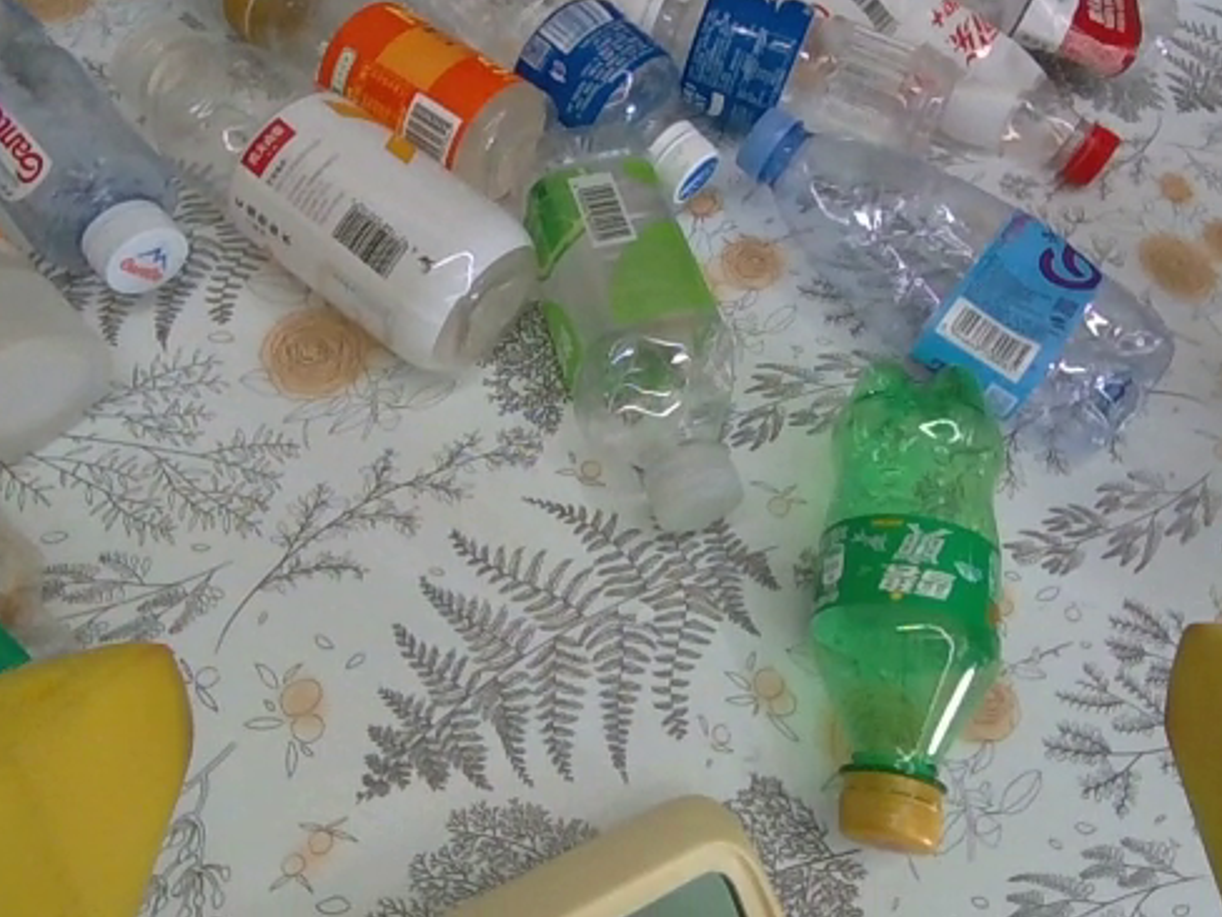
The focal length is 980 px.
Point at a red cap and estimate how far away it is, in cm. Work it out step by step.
Location: (1103, 141)
Edge pixels: (1070, 184), (1110, 130)
Size in the image = √((1110 - 1070)² + (184 - 130)²) = 67 px
Real size ≈ 3.2 cm
Distance = focal length × real size / size in the image = 980 × 3.2 / 67 = 46.8 cm
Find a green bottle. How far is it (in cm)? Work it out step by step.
Location: (907, 585)
Edge pixels: (900, 850), (911, 379)
Size in the image = √((911 - 900)² + (850 - 379)²) = 471 px
Real size ≈ 15.3 cm
Distance = focal length × real size / size in the image = 980 × 15.3 / 471 = 31.8 cm
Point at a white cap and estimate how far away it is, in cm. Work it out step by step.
Location: (133, 246)
Edge pixels: (102, 213), (167, 279)
Size in the image = √((167 - 102)² + (279 - 213)²) = 93 px
Real size ≈ 3.2 cm
Distance = focal length × real size / size in the image = 980 × 3.2 / 93 = 33.7 cm
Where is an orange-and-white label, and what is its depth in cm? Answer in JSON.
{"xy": [424, 83], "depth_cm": 38.5}
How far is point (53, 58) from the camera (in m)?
0.378
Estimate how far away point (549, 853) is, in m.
0.299
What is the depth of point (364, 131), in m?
0.357
